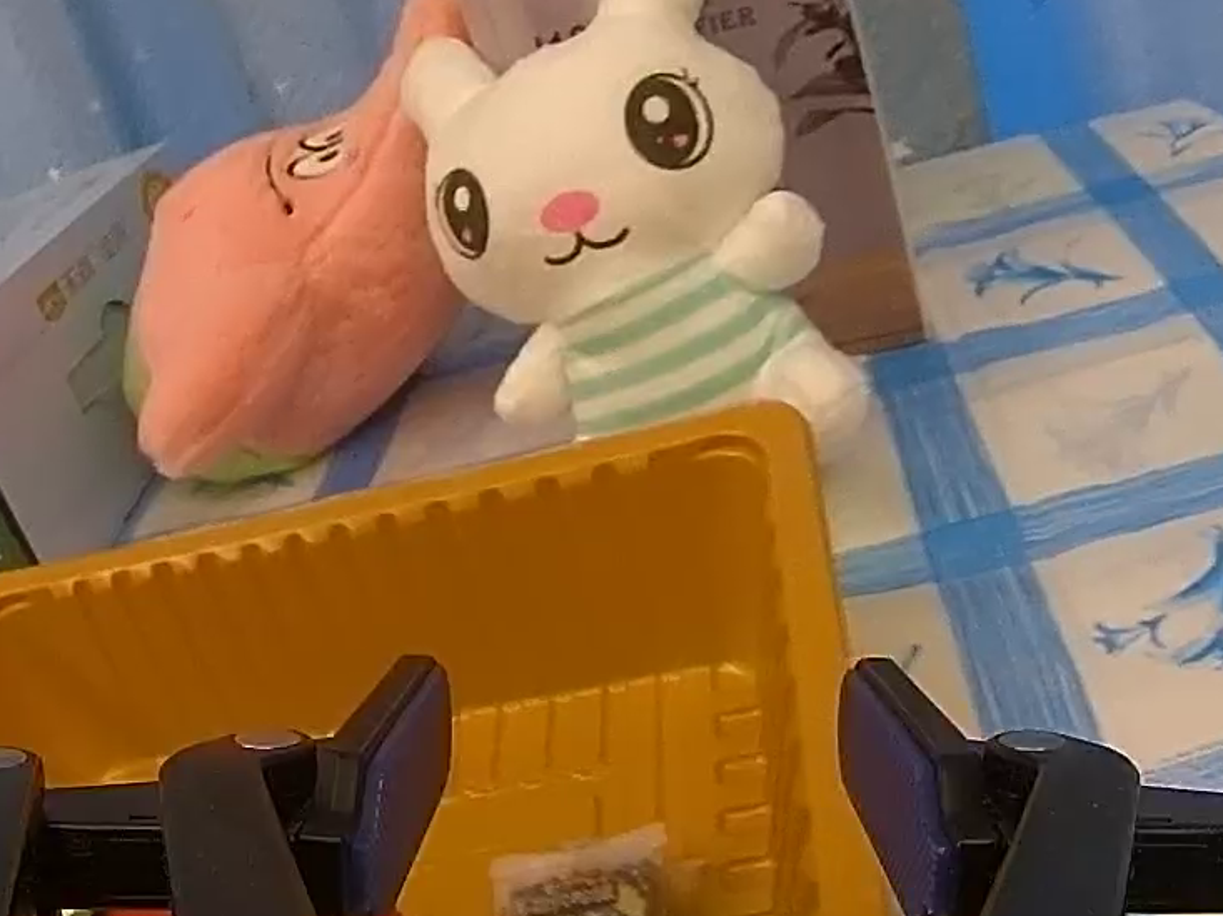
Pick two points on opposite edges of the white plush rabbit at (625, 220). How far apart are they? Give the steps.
Real size ≈ 11.4 cm
Endpoints: (457, 285), (781, 161)
Size in the image = √((781 − 457)² + (285 − 161)²) = 347 px
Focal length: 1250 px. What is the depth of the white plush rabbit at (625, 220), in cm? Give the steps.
Distance = focal length × real size / size in the image = 1250 × 11.4 / 347 = 41.1 cm
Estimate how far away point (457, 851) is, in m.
0.310
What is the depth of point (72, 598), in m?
0.352
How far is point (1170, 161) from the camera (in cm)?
55.1
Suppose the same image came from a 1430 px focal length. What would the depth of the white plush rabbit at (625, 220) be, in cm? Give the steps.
Distance = focal length × real size / size in the image = 1430 × 11.4 / 347 = 47.0 cm
